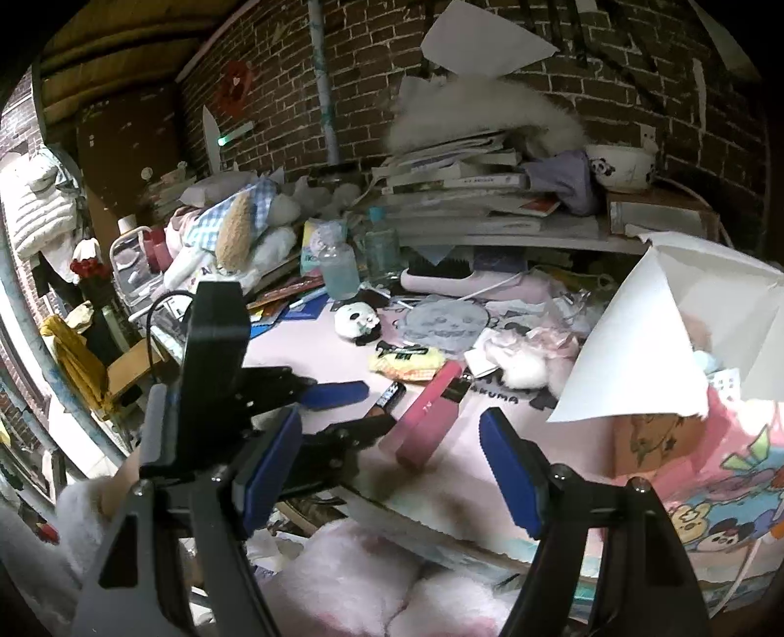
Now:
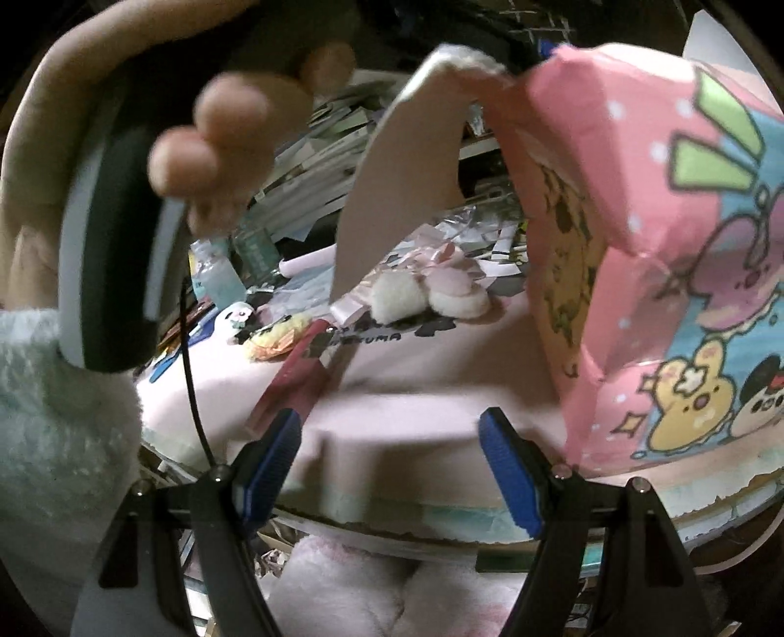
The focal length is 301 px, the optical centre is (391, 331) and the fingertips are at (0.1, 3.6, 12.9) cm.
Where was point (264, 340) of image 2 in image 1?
[400, 365]
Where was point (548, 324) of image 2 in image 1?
[628, 442]
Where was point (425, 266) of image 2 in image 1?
[548, 347]
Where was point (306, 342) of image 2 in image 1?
[443, 383]
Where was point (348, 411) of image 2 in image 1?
[471, 453]
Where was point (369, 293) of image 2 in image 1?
[507, 360]
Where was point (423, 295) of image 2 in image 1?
[546, 376]
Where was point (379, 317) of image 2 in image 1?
[509, 382]
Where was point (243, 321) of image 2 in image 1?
[370, 328]
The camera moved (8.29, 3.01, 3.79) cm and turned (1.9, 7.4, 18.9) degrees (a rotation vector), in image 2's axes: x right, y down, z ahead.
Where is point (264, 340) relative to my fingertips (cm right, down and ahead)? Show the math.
Same point in image 1: (400, 365)
Lens distortion: too large to triangulate
Estimated depth ≈ 21.6 cm
Right of the camera ≈ -9.7 cm
Down from the camera ≈ 0.7 cm
Offset = (right, down, depth) − fingertips = (-9.7, 0.7, 21.6) − (0.1, 3.6, 12.9) = (-9.8, -2.9, 8.7) cm
Between the fingers? no
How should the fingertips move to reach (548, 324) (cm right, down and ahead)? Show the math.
Same point in image 1: (628, 442)
Lens distortion: too large to triangulate
Estimated depth ≈ 12.7 cm
Right of the camera ≈ 7.3 cm
Down from the camera ≈ -0.4 cm
Offset = (right, down, depth) − fingertips = (7.3, -0.4, 12.7) − (0.1, 3.6, 12.9) = (7.2, -4.0, -0.2) cm
Between the fingers? no
